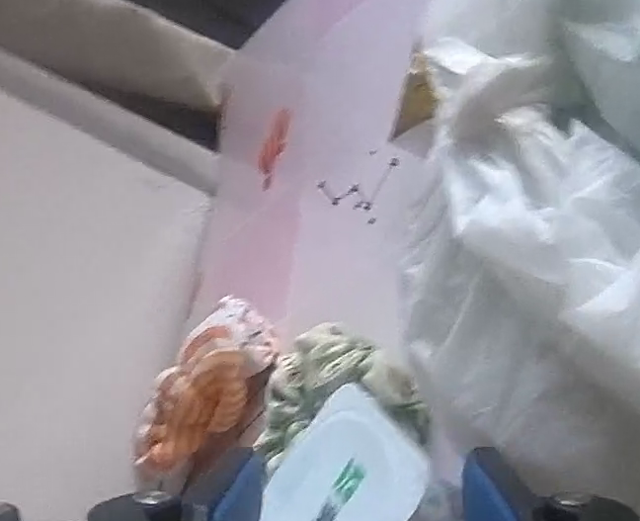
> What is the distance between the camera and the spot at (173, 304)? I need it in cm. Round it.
53 cm
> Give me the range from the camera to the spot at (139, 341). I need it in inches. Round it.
20 in
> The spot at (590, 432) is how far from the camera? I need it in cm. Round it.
15 cm
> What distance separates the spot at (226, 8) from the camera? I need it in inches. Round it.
29 in
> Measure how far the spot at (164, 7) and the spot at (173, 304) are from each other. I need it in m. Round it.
0.33 m
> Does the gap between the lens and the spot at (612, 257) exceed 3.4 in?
Yes
